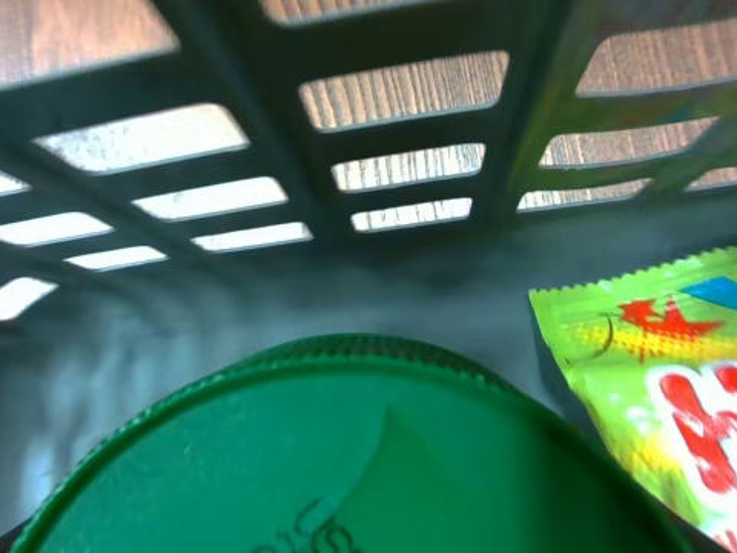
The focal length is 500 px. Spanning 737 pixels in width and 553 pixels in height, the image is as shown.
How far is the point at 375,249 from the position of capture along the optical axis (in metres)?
0.127

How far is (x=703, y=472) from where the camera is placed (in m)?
0.092

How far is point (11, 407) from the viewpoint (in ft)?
0.430

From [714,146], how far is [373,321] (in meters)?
0.081

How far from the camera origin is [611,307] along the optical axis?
0.117 m

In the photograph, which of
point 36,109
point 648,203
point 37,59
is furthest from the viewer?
point 37,59

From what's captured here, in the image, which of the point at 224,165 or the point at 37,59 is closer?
the point at 224,165

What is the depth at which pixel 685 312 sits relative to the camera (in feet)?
0.364

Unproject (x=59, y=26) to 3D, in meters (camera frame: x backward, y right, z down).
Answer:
(-0.190, -0.121, -0.098)

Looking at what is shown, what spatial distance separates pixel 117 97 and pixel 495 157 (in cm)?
6.1

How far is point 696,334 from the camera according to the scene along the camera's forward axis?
4.20 inches

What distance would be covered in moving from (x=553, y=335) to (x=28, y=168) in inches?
4.27

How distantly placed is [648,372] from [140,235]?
4.35 inches

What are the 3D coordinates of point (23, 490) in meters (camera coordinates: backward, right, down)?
(-0.132, -0.094, 0.058)

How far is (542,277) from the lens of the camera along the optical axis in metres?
0.125

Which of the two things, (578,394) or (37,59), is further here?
(37,59)

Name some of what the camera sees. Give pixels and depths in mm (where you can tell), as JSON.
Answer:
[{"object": "basket wall", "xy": [251, 77], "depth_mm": 62}, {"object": "round green lid", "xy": [327, 447]}, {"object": "glossy lime-green snack packet", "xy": [725, 369], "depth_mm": 100}]

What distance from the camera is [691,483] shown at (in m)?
0.092
